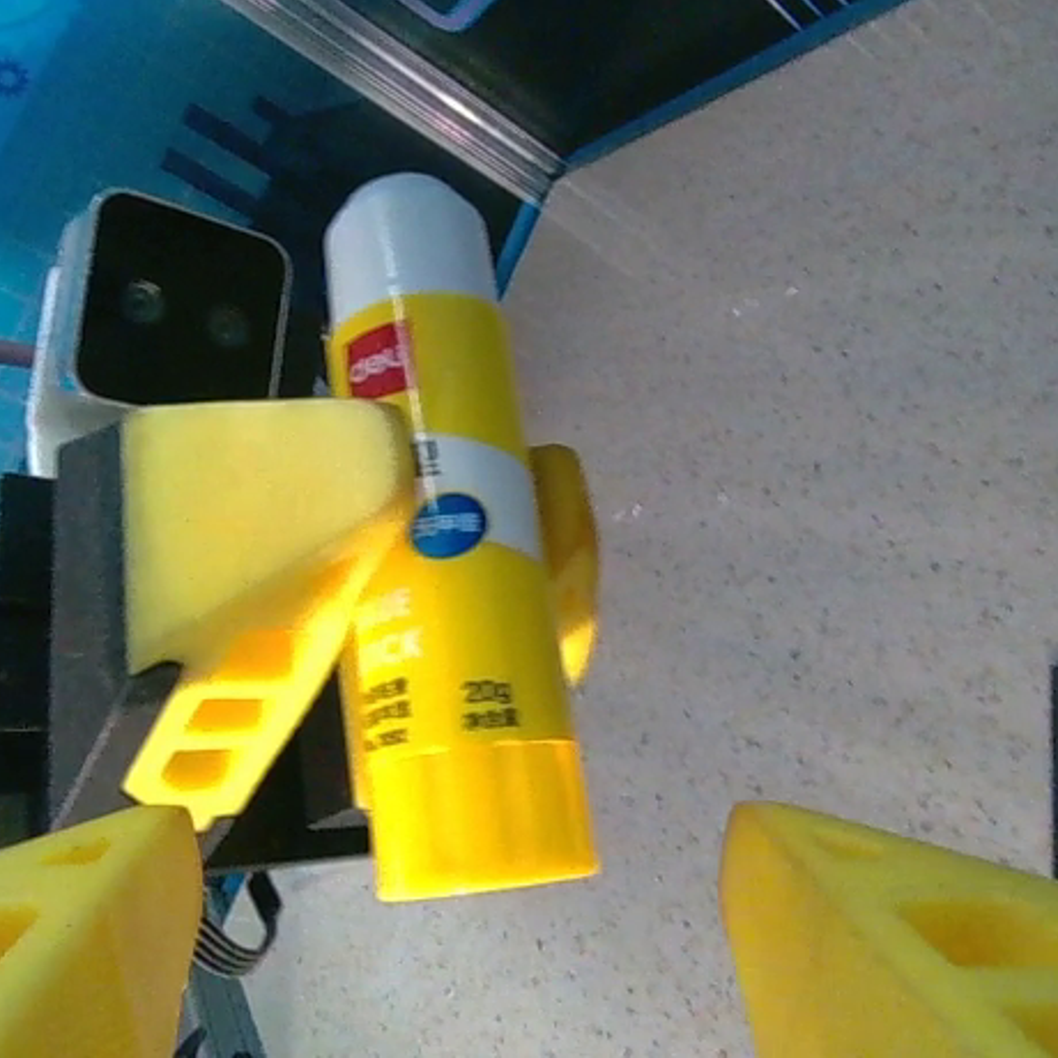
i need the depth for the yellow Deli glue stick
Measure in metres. 0.097
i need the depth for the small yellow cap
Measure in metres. 0.092
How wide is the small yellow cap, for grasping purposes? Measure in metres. 0.014
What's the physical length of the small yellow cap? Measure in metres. 0.023
